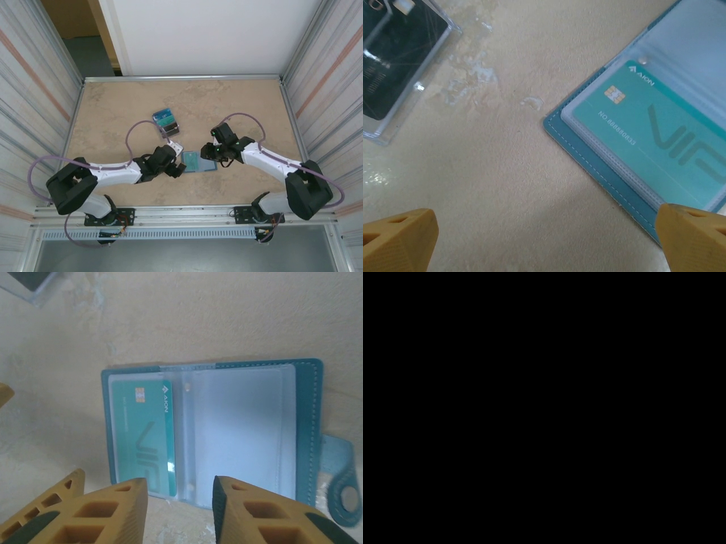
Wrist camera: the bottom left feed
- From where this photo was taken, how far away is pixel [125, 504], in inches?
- 2.7 in from the camera.
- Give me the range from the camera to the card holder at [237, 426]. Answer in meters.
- Depth: 0.139 m.
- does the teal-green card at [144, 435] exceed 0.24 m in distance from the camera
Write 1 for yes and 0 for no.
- 0
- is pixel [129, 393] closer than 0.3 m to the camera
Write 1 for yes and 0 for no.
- 1
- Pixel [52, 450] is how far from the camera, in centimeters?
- I'd say 24.8 cm.
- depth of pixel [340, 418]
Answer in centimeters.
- Roughly 11.9 cm from the viewpoint.
